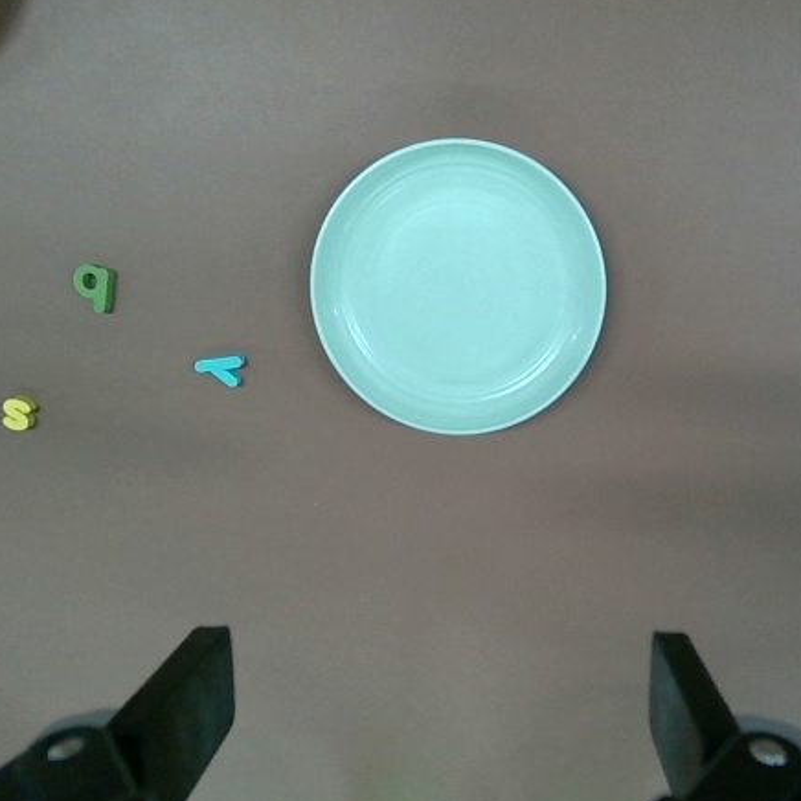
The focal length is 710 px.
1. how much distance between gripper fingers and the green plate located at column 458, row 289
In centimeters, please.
About 35.8 centimeters.
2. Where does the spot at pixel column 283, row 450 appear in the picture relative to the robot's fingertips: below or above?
Above.
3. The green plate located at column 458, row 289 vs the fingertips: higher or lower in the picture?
Higher.
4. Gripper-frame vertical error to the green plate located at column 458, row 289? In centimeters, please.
9.0 centimeters up.
